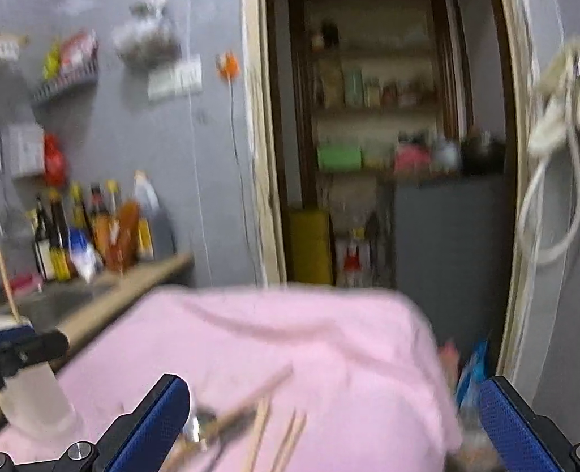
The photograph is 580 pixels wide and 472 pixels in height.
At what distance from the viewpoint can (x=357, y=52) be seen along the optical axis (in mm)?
1903

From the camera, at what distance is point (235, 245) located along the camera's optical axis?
37.57 inches

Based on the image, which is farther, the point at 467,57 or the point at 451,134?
the point at 451,134

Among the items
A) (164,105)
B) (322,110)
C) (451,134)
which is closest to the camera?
(164,105)

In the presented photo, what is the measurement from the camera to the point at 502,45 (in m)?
0.753

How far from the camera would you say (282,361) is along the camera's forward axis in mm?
410

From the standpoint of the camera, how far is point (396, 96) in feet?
6.373

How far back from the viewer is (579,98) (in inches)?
18.50

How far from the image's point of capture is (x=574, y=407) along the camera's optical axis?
23.43 inches

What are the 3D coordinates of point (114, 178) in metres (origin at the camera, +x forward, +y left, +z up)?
(0.985, 0.552, 0.189)

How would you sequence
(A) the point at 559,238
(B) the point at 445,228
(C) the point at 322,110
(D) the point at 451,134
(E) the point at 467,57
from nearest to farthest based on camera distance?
(A) the point at 559,238 → (B) the point at 445,228 → (E) the point at 467,57 → (D) the point at 451,134 → (C) the point at 322,110

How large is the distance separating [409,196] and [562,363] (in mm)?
746

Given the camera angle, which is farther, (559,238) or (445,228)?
(445,228)

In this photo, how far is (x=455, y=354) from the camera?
121.4cm

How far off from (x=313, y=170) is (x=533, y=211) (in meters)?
1.455

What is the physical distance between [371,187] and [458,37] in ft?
3.595

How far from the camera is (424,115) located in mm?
1954

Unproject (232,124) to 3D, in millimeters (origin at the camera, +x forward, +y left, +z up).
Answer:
(879, 153, 294)

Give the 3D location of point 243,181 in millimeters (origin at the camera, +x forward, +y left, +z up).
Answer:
(909, 125, 145)

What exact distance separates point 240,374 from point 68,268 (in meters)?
0.733

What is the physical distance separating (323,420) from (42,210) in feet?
3.293

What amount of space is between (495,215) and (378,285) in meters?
0.802

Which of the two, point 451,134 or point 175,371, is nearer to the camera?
point 175,371
